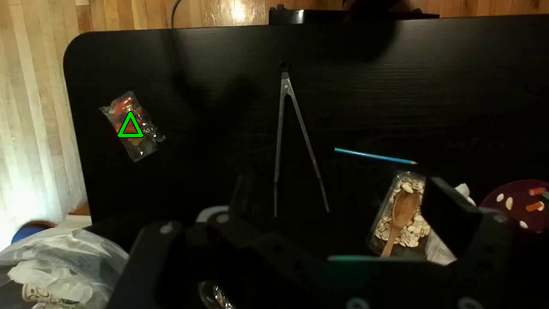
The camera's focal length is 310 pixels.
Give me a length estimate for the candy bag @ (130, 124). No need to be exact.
140 millimetres
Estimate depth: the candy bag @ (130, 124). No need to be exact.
695 millimetres
